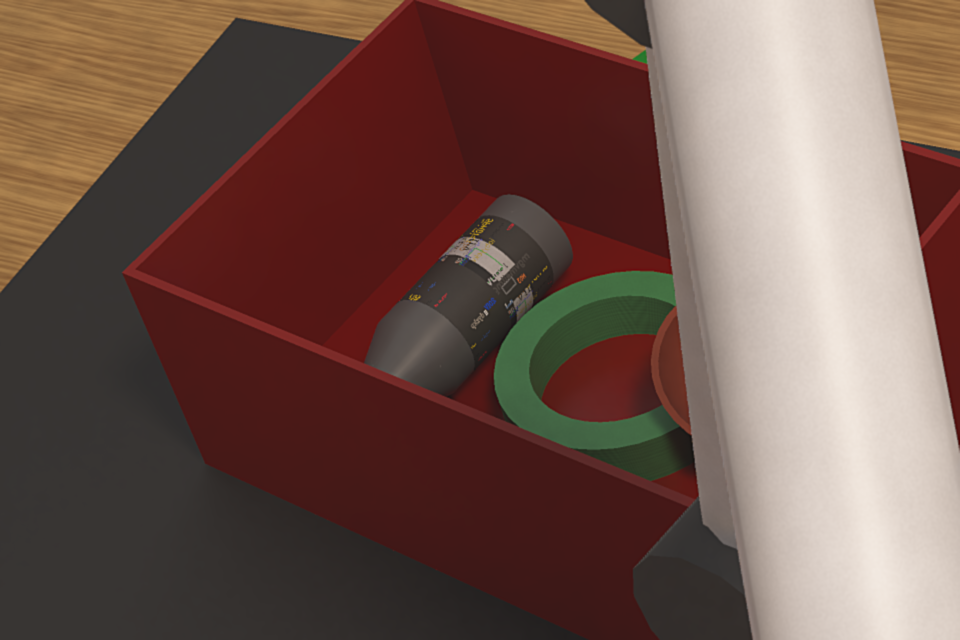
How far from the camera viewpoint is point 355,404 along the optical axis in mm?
1106

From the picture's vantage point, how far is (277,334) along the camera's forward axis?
1110 millimetres

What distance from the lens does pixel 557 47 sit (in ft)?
3.955

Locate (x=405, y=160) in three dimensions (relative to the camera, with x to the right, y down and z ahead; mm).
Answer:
(-35, -74, 1281)

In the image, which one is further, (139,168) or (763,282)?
(139,168)

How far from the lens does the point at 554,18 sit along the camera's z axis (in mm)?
2466

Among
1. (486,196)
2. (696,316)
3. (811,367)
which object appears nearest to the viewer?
(811,367)

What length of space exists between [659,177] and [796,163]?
60.9cm

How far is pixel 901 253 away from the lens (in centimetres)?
61.8

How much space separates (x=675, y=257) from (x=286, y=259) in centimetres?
50.4

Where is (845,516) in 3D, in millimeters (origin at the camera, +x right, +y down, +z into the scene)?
(79, 42, 597)

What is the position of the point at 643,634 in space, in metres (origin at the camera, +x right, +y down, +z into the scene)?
(0.064, 0.123, 1.084)

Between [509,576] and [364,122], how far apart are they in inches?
9.44

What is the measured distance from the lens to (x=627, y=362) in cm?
122.1

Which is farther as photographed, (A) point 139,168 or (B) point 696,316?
(A) point 139,168

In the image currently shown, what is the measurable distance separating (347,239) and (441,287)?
0.070m

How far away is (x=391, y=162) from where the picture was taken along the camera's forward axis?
4.179ft

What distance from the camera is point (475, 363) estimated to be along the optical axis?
1.219 meters

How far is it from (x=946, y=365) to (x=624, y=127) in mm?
193

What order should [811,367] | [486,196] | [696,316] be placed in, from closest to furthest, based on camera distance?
1. [811,367]
2. [696,316]
3. [486,196]

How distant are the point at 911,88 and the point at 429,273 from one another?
3.738 feet

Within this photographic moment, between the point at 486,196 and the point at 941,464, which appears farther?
the point at 486,196

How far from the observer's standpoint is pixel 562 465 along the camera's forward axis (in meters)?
1.032
